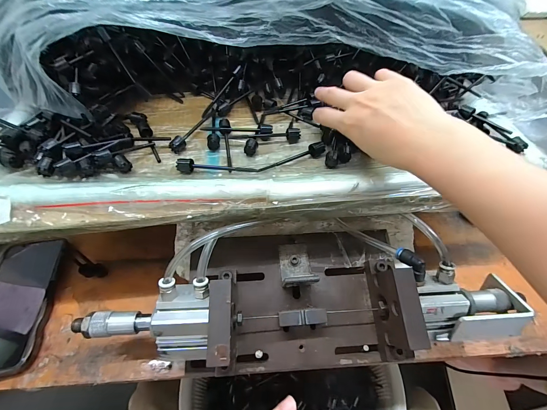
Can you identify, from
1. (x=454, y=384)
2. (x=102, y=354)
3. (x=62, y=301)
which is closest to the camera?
(x=102, y=354)

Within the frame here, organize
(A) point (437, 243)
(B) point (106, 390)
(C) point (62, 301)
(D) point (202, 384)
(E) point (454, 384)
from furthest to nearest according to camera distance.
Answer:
(B) point (106, 390) > (E) point (454, 384) > (D) point (202, 384) > (C) point (62, 301) > (A) point (437, 243)

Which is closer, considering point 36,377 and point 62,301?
point 36,377

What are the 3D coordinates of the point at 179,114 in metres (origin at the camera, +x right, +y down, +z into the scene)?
(-0.128, -0.123, 0.366)

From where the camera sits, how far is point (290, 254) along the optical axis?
0.324 meters

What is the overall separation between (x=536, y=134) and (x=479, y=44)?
0.247 m

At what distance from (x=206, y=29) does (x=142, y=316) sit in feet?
0.994

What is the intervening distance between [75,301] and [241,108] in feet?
1.092

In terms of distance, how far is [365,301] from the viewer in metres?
0.314

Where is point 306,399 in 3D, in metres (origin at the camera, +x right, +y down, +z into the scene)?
(0.049, 0.285, 0.393)

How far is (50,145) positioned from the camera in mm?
269

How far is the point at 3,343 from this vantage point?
0.328 meters

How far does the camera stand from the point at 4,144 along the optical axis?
28.8cm

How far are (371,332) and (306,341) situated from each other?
0.244ft

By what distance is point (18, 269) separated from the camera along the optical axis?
0.371 metres

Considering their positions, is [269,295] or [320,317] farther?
[269,295]

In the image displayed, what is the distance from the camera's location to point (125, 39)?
12.73 inches

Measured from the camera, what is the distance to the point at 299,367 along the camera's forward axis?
28.7cm

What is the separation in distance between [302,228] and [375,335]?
147 millimetres

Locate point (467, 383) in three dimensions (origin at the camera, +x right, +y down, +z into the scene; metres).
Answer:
(0.540, 0.496, 0.747)

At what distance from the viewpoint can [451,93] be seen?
1.285ft

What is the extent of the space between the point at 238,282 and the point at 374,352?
0.556 ft

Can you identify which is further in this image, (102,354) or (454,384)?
(454,384)
